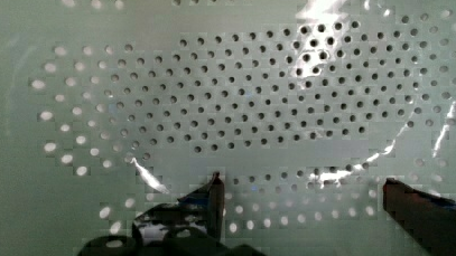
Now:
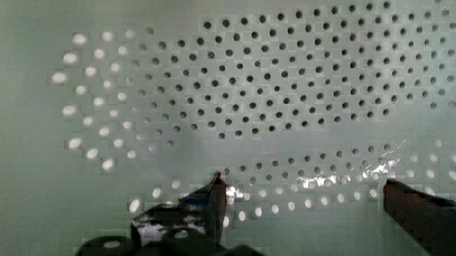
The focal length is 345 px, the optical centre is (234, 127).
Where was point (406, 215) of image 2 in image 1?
on the gripper
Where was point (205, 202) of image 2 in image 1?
on the gripper
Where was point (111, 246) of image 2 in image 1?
on the gripper
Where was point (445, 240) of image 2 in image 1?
on the gripper
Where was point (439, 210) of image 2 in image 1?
on the gripper
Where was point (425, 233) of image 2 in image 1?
on the gripper
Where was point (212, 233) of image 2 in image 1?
on the gripper
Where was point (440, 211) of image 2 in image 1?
on the gripper
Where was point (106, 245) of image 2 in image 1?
on the gripper
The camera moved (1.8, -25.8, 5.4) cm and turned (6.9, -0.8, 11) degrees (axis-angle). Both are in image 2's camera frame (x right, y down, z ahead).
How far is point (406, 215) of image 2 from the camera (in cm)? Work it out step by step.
Match in image 1: it moves with the camera, so can't triangulate
Depth ≈ 15.3 cm
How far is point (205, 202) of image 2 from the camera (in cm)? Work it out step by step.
Match in image 1: it moves with the camera, so can't triangulate
Depth ≈ 12.8 cm
